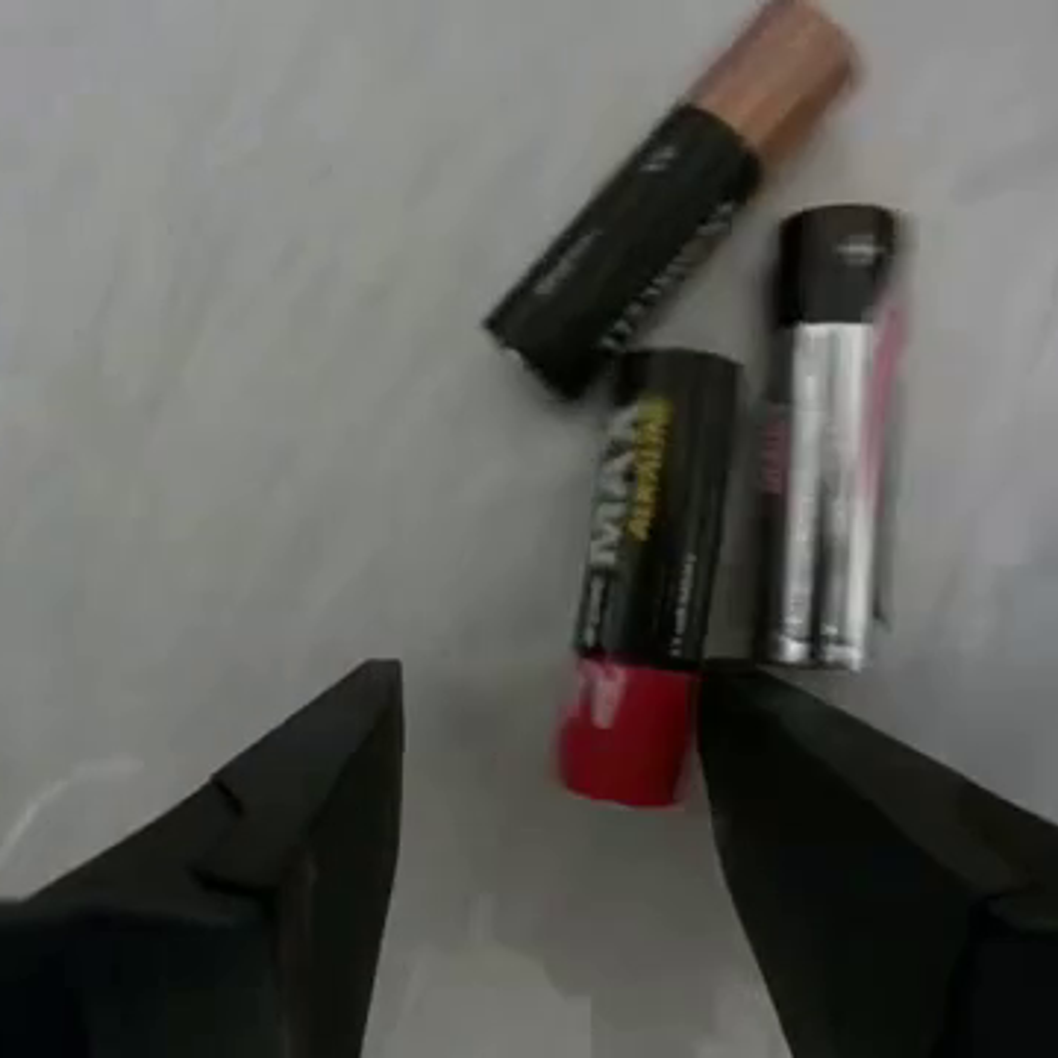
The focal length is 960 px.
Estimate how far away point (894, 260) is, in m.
0.099
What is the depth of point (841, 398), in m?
0.098
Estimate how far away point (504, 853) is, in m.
0.111
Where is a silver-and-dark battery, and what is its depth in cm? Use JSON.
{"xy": [833, 377], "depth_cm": 9.8}
